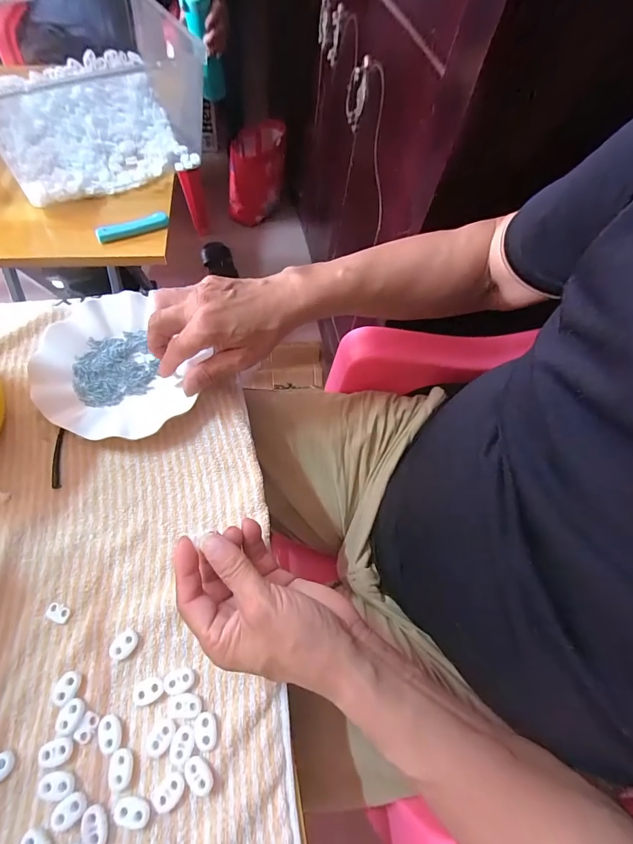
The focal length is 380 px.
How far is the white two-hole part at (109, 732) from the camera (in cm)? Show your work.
Edge pixels: (109, 714), (109, 755)
Actual span: about 2.9 cm
Span in pixels = 755 - 714 = 41 px
Depth = focal length * actual span / span in pixels = 380 * 2.9 / 41 = 26.9 cm
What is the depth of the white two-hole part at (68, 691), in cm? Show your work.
Edge pixels: (76, 671), (56, 706)
Actual span: about 3.0 cm
Span in pixels = sqrt((76 - 56)^2 + (706 - 671)^2) = 40 px
Depth = focal length * actual span / span in pixels = 380 * 3.0 / 40 = 28.5 cm
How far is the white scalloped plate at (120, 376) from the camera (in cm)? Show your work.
Edge pixels: (27, 368), (186, 367)
Actual span: about 17.0 cm
Span in pixels = sqrt((186 - 27)^2 + (368 - 367)^2) = 159 px
Depth = focal length * actual span / span in pixels = 380 * 17.0 / 159 = 40.6 cm
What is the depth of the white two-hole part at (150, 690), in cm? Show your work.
Edge pixels: (133, 692), (164, 692)
Actual span: about 2.3 cm
Span in pixels = 164 - 133 = 31 px
Depth = focal length * actual span / span in pixels = 380 * 2.3 / 31 = 28.2 cm
